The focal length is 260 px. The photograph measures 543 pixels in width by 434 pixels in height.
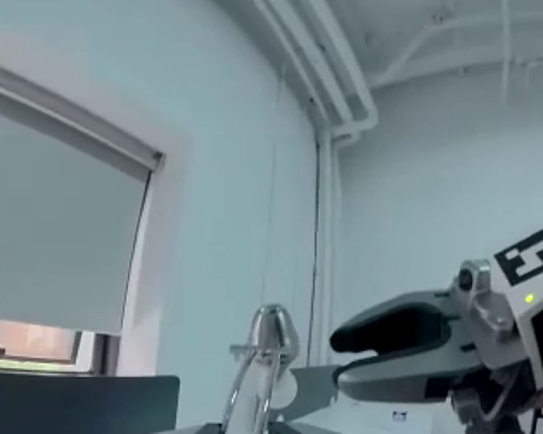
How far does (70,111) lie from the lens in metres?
0.737

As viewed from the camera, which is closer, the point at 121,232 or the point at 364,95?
the point at 121,232

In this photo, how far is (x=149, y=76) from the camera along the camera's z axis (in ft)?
2.894

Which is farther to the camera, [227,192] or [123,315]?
[227,192]

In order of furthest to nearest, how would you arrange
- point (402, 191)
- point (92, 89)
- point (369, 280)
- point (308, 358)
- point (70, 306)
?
1. point (402, 191)
2. point (369, 280)
3. point (308, 358)
4. point (92, 89)
5. point (70, 306)

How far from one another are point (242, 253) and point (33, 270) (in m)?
0.745

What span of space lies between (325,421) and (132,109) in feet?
4.996

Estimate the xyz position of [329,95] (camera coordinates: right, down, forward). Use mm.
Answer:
(449, -961, 2076)

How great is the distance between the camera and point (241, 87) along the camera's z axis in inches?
53.89

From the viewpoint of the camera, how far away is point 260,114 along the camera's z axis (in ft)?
4.804

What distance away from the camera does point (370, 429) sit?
86.4 centimetres

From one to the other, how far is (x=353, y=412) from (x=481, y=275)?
142.3 cm

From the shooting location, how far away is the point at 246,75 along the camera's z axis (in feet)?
4.733

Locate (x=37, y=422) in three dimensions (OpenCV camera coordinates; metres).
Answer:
(-0.444, 0.348, 0.272)

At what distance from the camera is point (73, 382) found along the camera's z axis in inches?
14.21

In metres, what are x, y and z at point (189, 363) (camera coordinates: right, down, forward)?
(-0.259, 0.449, 0.698)

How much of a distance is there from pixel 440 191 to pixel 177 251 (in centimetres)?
186.7

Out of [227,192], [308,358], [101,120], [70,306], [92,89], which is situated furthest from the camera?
[308,358]

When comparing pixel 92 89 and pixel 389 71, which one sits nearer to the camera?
pixel 92 89

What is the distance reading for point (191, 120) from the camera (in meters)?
1.002

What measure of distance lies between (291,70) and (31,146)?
1703mm

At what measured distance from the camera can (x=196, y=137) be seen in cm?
100.0

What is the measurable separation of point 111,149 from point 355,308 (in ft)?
5.467
